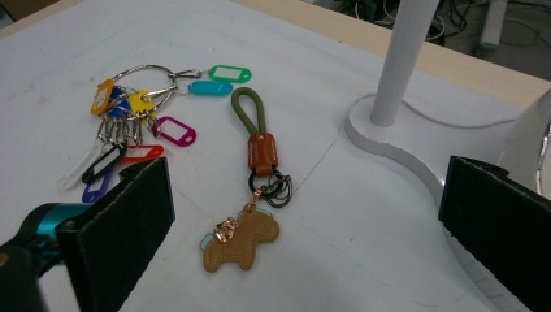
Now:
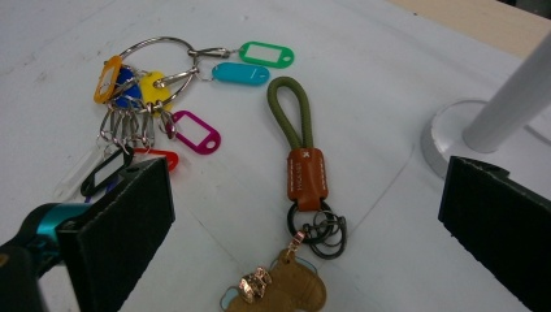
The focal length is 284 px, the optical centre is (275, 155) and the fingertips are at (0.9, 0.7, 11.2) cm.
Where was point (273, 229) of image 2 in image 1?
[238, 192]
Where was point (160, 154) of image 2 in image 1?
[148, 147]
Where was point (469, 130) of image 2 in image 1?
[374, 112]
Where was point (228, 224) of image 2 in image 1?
[203, 192]
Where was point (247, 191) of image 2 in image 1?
[218, 169]
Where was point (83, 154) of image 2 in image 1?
[83, 153]
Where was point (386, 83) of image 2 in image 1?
[319, 88]
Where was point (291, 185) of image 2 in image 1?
[251, 159]
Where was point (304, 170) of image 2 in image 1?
[260, 148]
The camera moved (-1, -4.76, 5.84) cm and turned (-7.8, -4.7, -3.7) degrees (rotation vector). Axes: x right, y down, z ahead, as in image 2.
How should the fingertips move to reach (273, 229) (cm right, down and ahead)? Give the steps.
Match in image 1: (238, 192)
Lens distortion: small
With the camera's turn undone = (238, 192) rotated by (7.8, 4.7, 3.7) degrees = (261, 151)
Disparity in y = 151 - 229 = -78 px
Pixels from centre = 151 - 155 = -4 px
Depth = (focal length * move down - pixels from centre * move ahead) / disparity = (284 * (-4.76) - (-4) * 5.84) / (-78) = (-1351.84 - (-23.36)) / (-78) = -1328.48 / (-78) = 17.0 cm
Right of the camera = (x - centre x) * depth / focal length = (273 - 275) * 17.0 / 284 = -0.1 cm
Down from the camera = (y - centre y) * depth / focal length = (229 - 155) * 17.0 / 284 = 4.4 cm
Offset = (right, down, depth) - fingertips = (-0.1, 4.4, 17.0) - (0.9, 0.7, 11.2) = (-1.0, 3.7, 5.8) cm
Between the fingers? no
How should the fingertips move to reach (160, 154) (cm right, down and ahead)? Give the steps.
Match in image 1: (148, 147)
Lens distortion: small
With the camera's turn undone = (148, 147) rotated by (7.8, 4.7, 3.7) degrees = (175, 101)
Disparity in y = 101 - 154 = -53 px
Pixels from centre = 101 - 155 = -54 px
Depth = (focal length * move down - pixels from centre * move ahead) / disparity = (284 * (-4.76) - (-54) * 5.84) / (-53) = (-1351.84 - (-315.36)) / (-53) = -1036.48 / (-53) = 19.6 cm
Right of the camera = (x - centre x) * depth / focal length = (160 - 275) * 19.6 / 284 = -7.9 cm
Down from the camera = (y - centre y) * depth / focal length = (154 - 155) * 19.6 / 284 = -0.1 cm
Offset = (right, down, depth) - fingertips = (-7.9, -0.1, 19.6) - (0.9, 0.7, 11.2) = (-8.8, -0.8, 8.4) cm
Between the fingers? no
